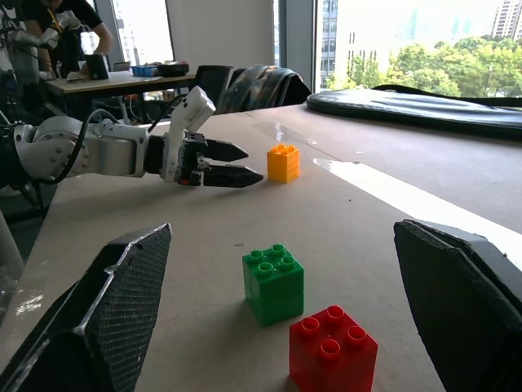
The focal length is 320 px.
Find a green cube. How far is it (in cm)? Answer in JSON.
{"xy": [272, 273], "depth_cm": 20.1}
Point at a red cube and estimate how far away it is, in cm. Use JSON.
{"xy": [332, 351], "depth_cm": 14.7}
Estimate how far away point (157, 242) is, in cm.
9.2
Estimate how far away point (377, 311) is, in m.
0.211
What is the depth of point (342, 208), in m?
0.339
